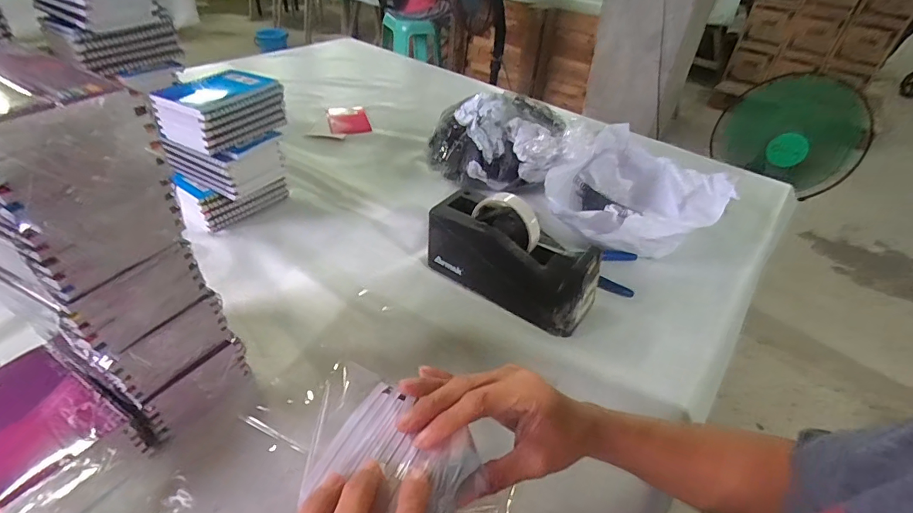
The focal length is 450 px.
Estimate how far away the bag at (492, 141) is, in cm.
71.2
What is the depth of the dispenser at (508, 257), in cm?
53.7
